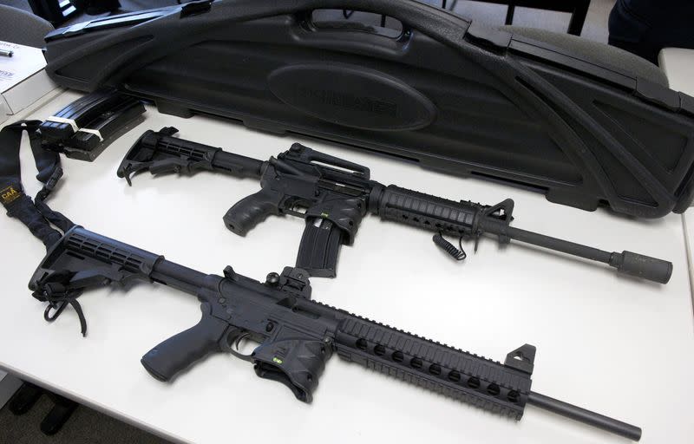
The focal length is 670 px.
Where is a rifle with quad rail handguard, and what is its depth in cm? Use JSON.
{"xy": [352, 201], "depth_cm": 103.0}
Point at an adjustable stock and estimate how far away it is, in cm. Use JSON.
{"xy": [181, 158], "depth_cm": 112.5}
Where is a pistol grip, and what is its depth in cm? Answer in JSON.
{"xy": [186, 347], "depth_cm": 87.3}
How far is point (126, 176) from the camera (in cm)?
111.5
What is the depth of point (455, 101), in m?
1.021
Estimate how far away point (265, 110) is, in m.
1.176
